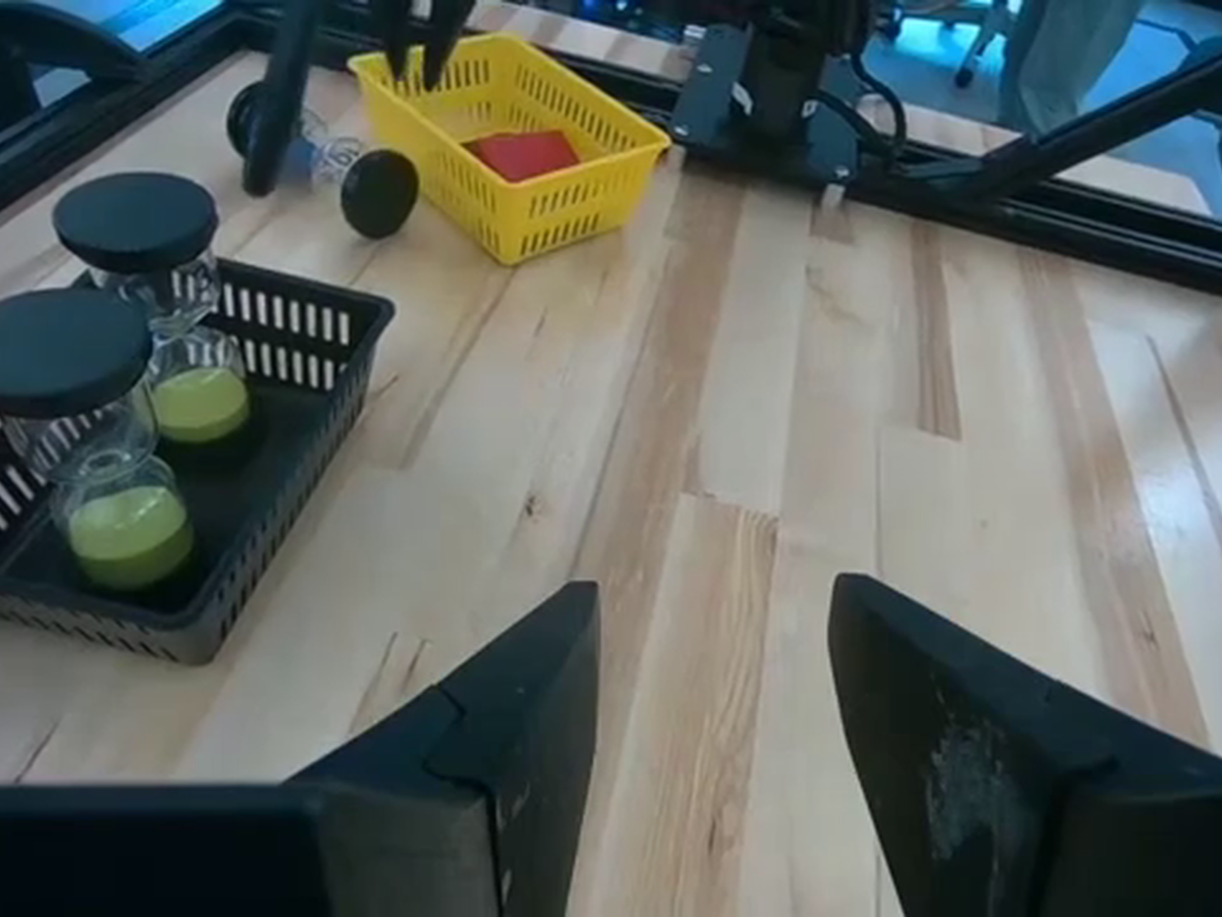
Prompt: Would a ruler show the yellow bin located at (505, 90) as wider than 30 cm?
Response: no

Prompt: How far back from the lens is the red block located at (523, 156)?
Response: 46.8 cm

Prompt: How far is the yellow bin located at (505, 90) from me, looking through this camera?
Response: 52.5 cm

